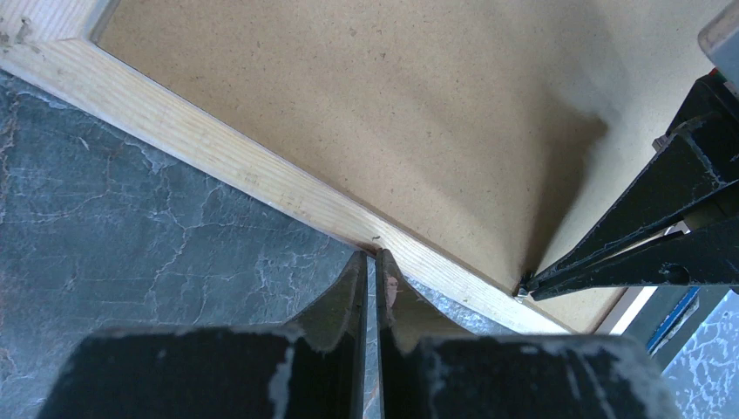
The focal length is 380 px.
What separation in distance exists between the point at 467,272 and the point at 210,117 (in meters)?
0.13

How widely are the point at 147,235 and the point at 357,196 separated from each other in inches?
3.02

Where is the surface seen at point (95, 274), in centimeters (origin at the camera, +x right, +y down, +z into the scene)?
(-9.7, 2.2, 12.9)

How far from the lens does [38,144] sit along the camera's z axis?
0.363ft

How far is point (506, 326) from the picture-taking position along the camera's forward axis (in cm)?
20.4

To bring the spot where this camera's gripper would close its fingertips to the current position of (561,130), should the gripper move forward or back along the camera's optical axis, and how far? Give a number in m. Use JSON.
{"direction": "forward", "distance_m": 0.033}

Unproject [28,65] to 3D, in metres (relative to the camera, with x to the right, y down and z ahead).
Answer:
(-0.093, -0.039, 0.101)

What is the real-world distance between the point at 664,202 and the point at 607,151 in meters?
0.08

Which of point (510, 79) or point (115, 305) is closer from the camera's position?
point (115, 305)

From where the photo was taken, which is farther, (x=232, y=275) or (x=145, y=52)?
(x=232, y=275)

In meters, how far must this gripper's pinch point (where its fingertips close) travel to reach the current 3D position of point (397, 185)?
0.03

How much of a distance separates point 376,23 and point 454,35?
0.106 ft

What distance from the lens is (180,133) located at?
119 millimetres

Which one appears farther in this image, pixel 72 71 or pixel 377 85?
pixel 377 85

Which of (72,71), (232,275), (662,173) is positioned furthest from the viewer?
(232,275)

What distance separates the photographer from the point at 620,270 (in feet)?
0.51

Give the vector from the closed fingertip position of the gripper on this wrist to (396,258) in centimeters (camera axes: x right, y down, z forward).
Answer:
(1.1, 0.2, 1.3)

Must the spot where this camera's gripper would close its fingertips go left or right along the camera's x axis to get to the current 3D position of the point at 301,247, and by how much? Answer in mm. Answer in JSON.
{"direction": "left", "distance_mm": 29}

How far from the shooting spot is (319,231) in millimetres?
158

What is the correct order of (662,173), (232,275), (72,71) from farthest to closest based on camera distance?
(232,275) → (662,173) → (72,71)

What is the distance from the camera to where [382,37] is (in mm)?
134

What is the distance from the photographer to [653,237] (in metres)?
0.15

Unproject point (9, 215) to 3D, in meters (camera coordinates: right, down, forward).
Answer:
(-0.112, 0.001, 0.114)

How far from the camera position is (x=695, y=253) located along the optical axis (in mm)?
126

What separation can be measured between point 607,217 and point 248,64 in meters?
0.15

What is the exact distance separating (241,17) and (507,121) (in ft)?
0.38

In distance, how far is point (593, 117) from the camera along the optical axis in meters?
0.19
